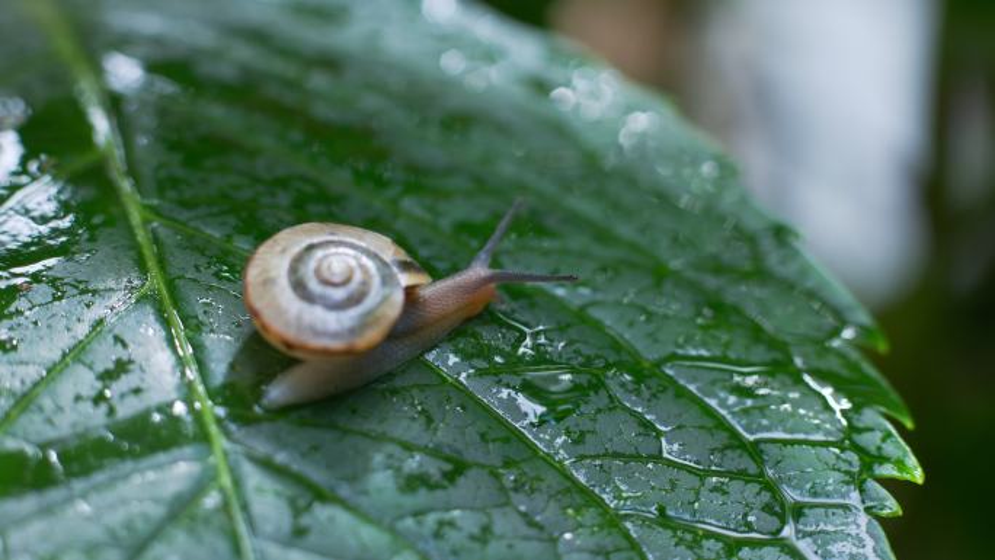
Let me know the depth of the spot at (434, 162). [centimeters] The spot at (434, 162) sits about 15.5 centimeters away.
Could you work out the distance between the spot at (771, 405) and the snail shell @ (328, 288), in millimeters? I'd say 39 millimeters.
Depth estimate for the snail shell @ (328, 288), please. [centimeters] Estimated at 12.2 centimeters.
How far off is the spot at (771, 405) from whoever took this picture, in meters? Estimated at 0.130 meters.
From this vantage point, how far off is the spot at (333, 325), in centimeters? Its depth is about 12.1 centimeters.
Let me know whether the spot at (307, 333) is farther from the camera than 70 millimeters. Yep.
